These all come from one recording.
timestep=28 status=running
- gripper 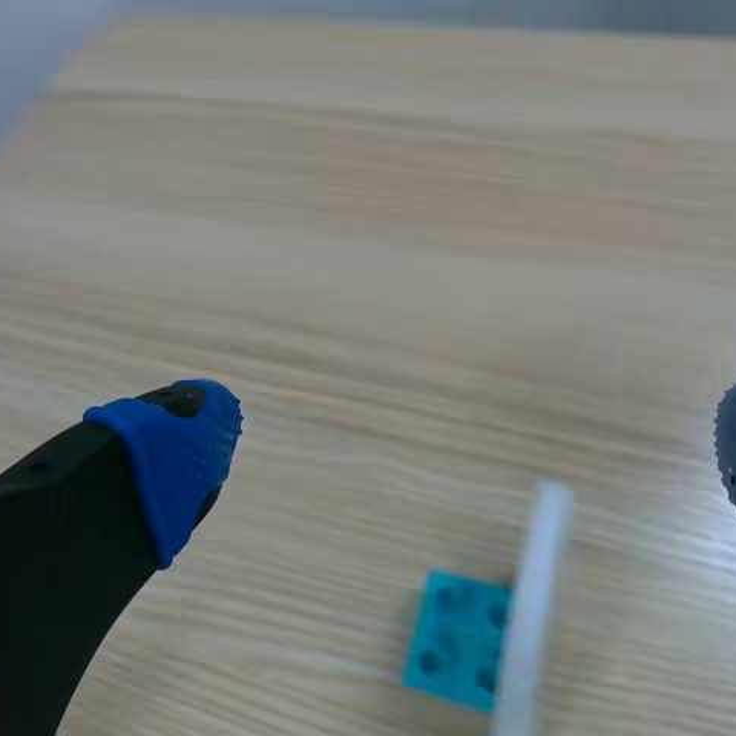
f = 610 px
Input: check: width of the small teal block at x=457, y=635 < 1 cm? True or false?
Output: false
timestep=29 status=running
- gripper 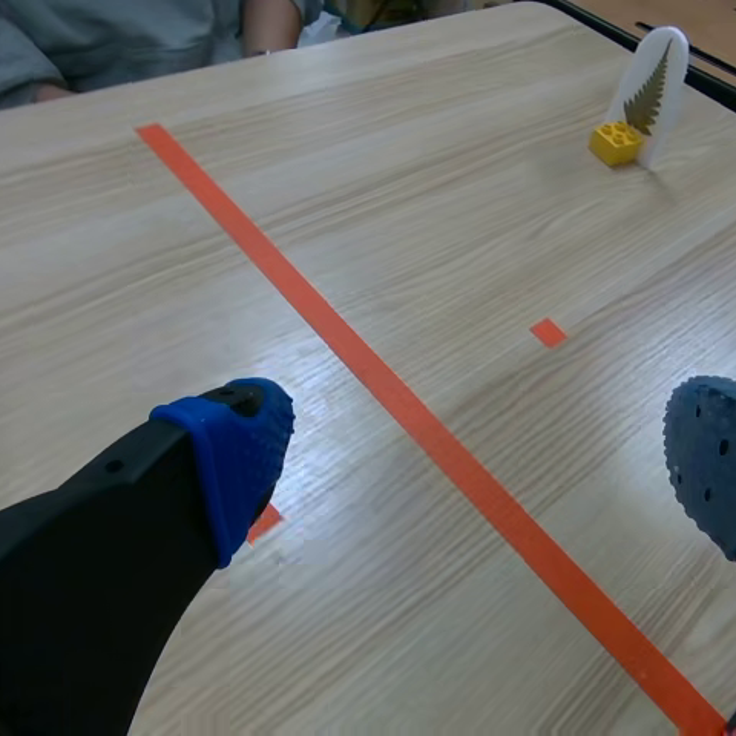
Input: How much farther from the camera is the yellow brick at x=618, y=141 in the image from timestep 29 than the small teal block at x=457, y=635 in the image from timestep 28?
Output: 35.4 cm
